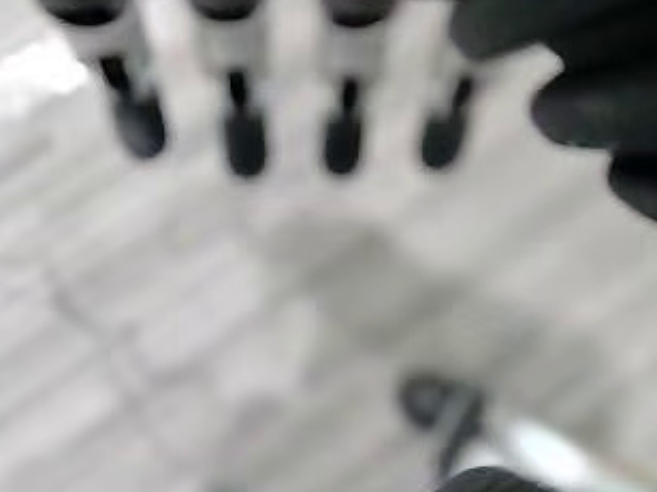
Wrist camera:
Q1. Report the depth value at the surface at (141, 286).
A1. 56.4 cm

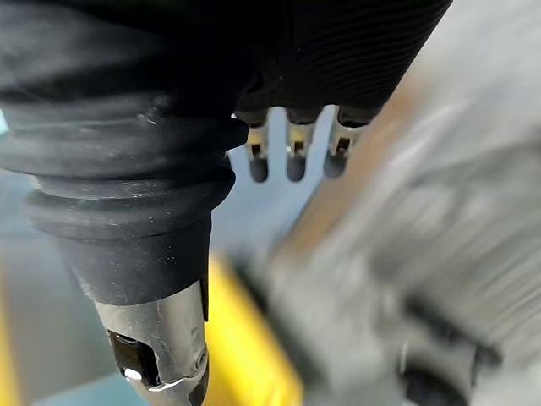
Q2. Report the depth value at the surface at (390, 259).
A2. 57.6 cm

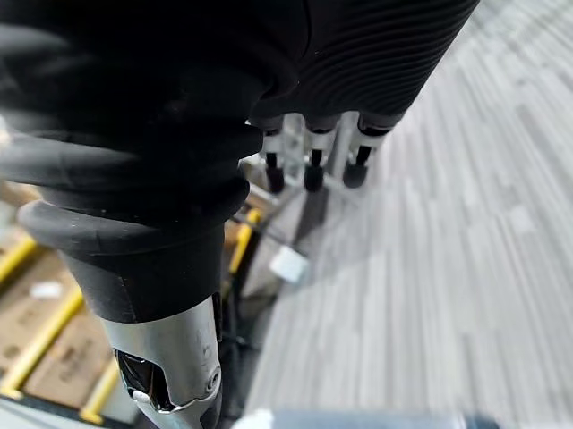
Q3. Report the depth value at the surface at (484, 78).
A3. 101.6 cm

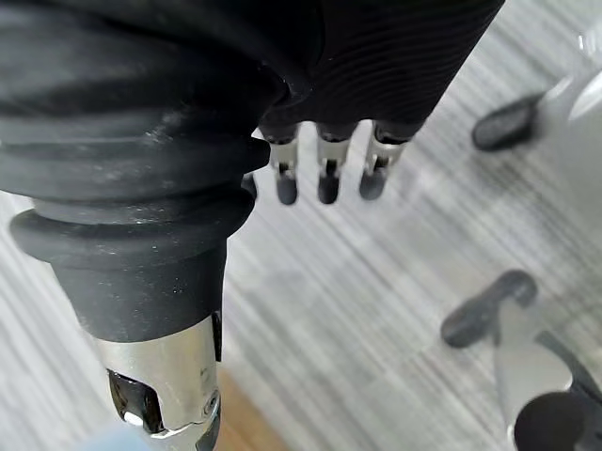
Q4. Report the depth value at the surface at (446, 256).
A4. 51.6 cm

